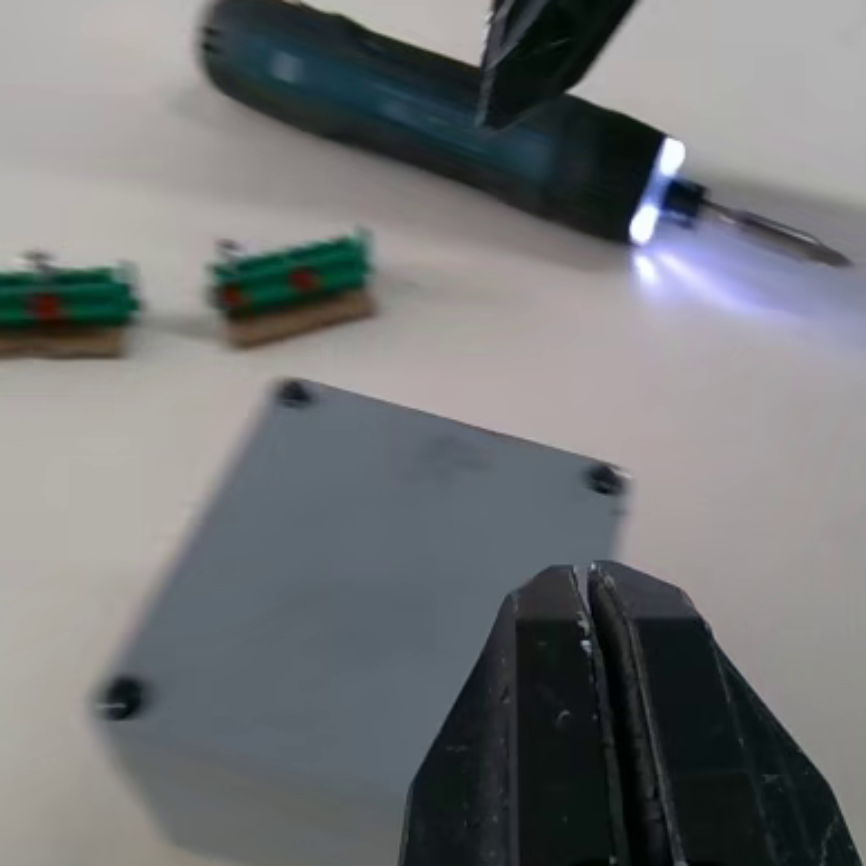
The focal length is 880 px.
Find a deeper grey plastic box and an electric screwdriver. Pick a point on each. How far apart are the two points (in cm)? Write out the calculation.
Deeper grey plastic box: at (302, 652), depth ≈ 13.8 cm
Electric screwdriver: at (579, 166), depth ≈ 27.2 cm
Gap across the image ≈ 14.3 cm
Depth gap = 27.2 − 13.8 = 13.4 cm
Distance = √(gap across the image² + depth gap²) = √(14.3² + 13.4²) = 19.6 cm
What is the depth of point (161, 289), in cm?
26.3
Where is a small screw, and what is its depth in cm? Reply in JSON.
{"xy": [123, 697], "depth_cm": 13.1}
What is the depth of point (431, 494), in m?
0.16
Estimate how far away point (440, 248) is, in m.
0.29
